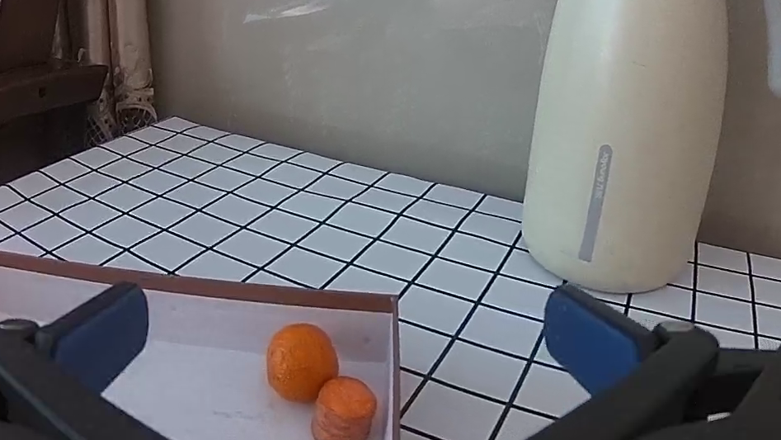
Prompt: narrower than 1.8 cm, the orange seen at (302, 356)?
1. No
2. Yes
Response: 1

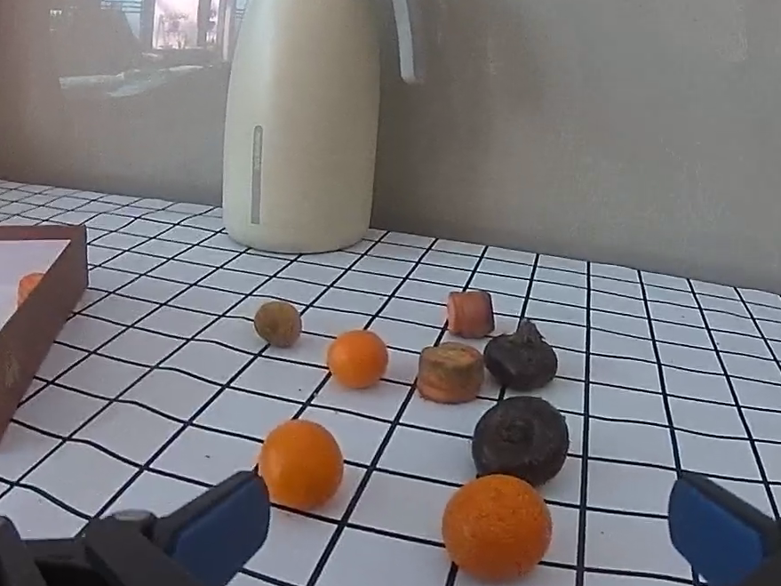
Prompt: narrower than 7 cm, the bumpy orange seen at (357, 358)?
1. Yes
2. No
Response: 1

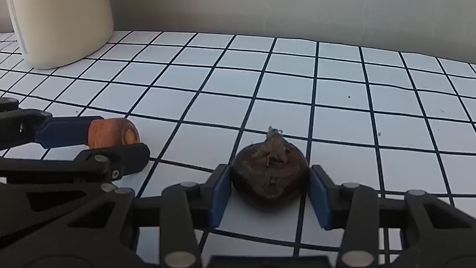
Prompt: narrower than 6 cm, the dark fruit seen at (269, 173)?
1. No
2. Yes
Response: 2

